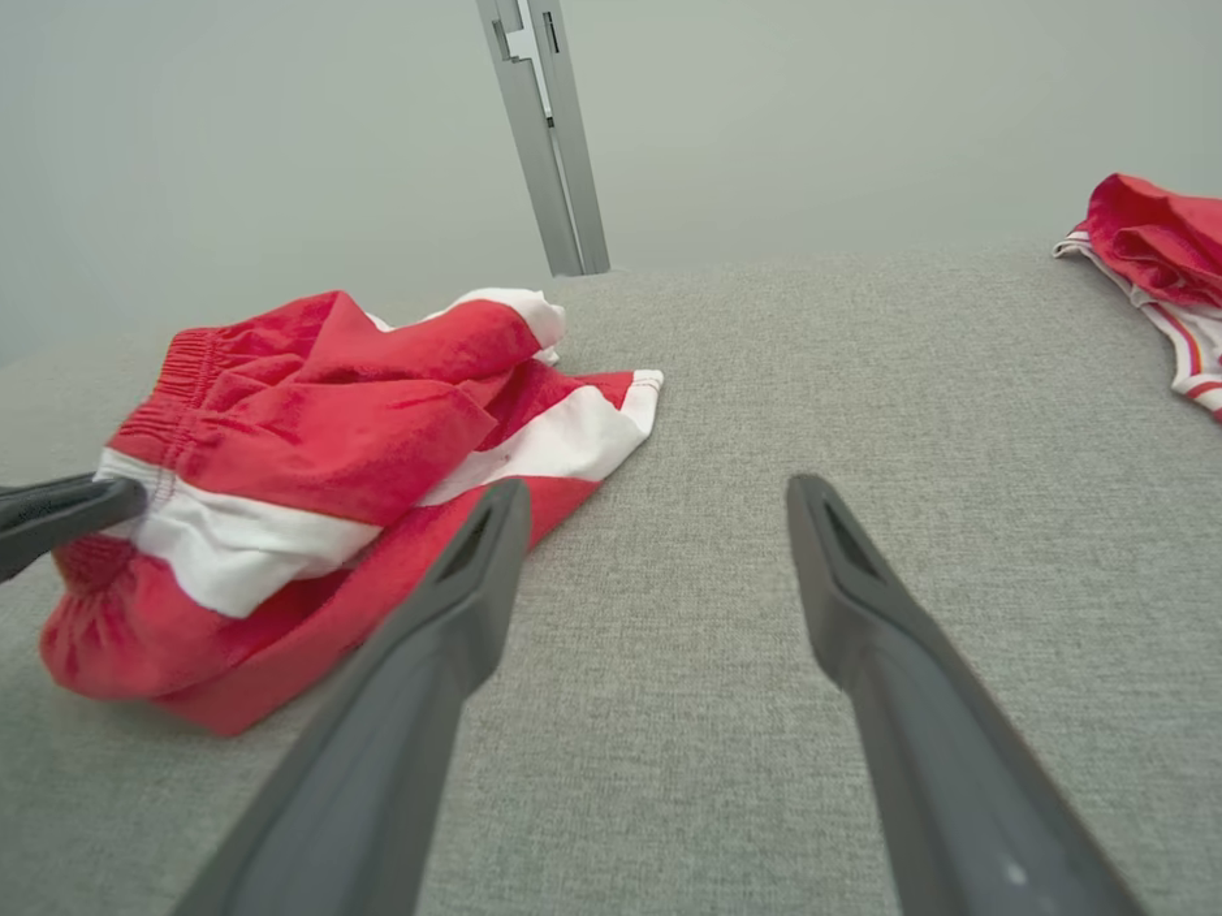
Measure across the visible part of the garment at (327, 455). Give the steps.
True size ≈ 19.6 cm
Edges: (41, 641), (557, 308)
Apparent size = sqrt((557 - 41)^2 + (641 - 308)^2) = 614 px
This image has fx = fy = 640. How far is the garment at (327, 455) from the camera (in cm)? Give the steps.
Distance from the camera = focal length * true size / apparent size = 640 * 19.6 / 614 = 20.4 cm
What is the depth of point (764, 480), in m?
0.231
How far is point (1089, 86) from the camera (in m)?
0.585
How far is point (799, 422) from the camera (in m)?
0.254
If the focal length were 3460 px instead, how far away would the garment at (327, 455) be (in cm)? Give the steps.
Distance from the camera = focal length * true size / apparent size = 3460 * 19.6 / 614 = 110.4 cm
